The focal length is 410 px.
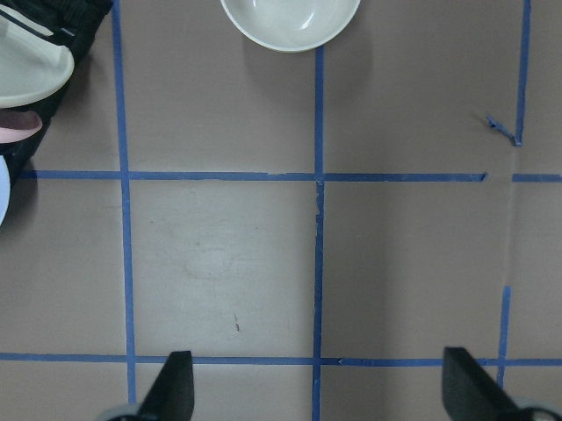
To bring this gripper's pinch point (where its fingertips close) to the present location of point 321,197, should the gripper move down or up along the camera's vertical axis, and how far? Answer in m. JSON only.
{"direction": "up", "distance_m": 0.075}

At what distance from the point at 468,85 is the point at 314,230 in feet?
0.831

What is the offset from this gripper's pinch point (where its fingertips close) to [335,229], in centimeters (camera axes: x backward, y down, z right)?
(-34.8, -3.6, 5.3)

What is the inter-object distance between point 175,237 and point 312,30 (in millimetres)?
295

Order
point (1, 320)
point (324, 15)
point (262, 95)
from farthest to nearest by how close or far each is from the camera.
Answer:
1. point (1, 320)
2. point (262, 95)
3. point (324, 15)

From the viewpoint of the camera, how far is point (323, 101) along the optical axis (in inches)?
19.29

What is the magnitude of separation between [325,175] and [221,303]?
0.208 metres

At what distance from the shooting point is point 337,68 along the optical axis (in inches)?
19.11

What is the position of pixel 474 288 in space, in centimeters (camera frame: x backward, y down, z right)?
(-51.6, 9.6, 24.2)

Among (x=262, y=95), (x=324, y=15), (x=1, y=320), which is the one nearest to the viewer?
(x=324, y=15)

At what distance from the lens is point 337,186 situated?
0.502 m

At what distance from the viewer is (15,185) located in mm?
500

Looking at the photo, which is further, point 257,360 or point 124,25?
point 257,360

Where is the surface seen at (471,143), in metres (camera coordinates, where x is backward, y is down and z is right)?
(-0.495, -0.084, 0.228)

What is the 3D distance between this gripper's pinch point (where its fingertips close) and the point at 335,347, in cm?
38.9

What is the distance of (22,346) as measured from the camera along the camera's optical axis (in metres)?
0.525

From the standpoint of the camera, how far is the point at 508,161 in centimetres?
49.7

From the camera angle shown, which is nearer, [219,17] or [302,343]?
[219,17]

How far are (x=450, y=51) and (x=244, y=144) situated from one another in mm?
269

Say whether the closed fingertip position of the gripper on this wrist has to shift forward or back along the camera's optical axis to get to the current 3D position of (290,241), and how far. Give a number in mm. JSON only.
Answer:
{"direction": "forward", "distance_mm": 350}

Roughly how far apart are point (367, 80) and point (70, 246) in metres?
0.419

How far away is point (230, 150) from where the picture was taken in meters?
0.497

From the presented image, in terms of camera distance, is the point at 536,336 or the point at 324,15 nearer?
the point at 324,15

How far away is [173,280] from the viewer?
0.516m

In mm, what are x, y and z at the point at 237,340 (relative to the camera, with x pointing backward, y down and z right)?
(-525, 166, -59)

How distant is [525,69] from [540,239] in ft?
0.685

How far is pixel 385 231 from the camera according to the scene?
50.8 cm
